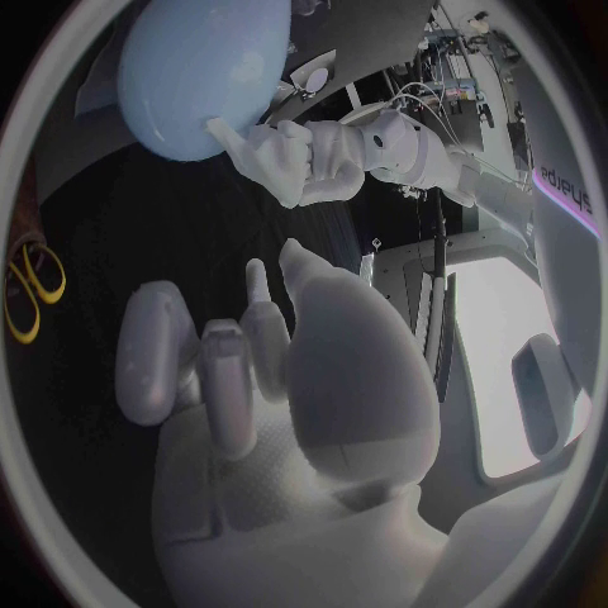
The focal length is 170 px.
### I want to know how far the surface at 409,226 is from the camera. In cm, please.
228.6

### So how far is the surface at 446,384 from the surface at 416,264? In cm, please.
217.7

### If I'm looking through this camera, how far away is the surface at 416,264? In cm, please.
206.3

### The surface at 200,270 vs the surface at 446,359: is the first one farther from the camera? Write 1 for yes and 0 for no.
1

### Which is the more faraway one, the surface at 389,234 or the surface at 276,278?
surface at 389,234

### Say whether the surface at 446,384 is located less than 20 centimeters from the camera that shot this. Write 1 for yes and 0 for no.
0

